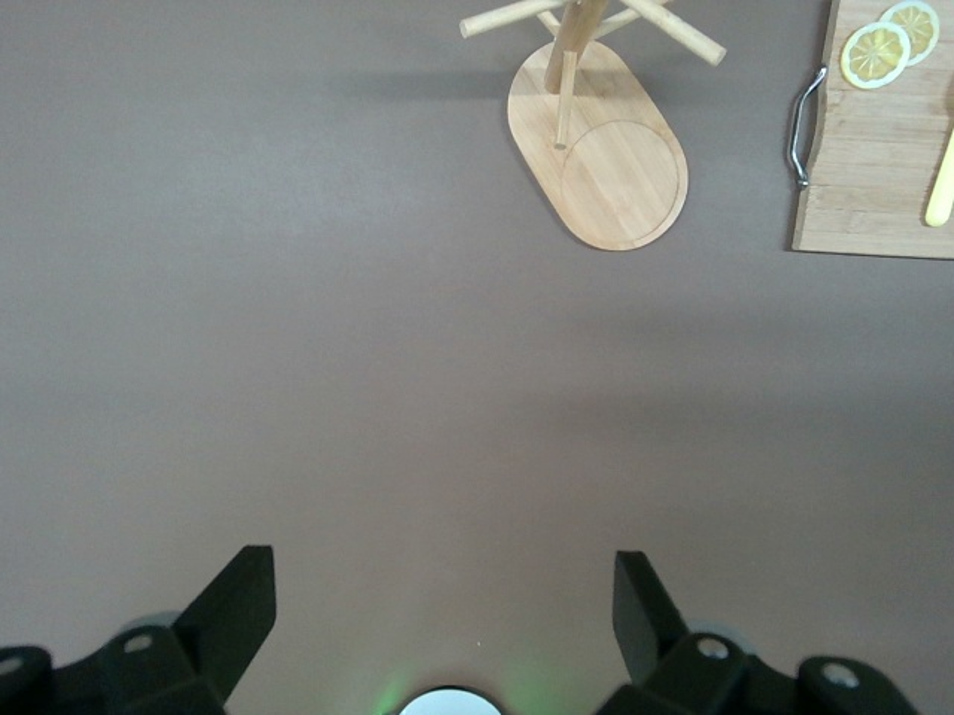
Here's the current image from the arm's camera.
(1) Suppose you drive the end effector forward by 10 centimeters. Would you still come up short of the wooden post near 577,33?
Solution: yes
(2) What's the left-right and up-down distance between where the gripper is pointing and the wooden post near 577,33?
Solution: right 7.7 centimeters, then up 27.3 centimeters
